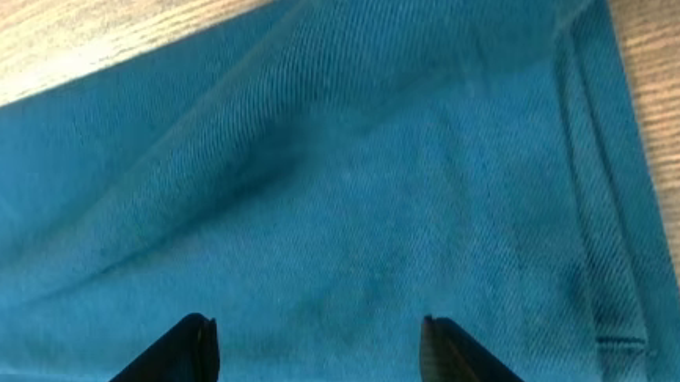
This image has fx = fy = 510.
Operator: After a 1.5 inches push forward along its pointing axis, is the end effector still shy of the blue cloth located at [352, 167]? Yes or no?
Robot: Yes
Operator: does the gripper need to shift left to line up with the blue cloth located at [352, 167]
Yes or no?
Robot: No
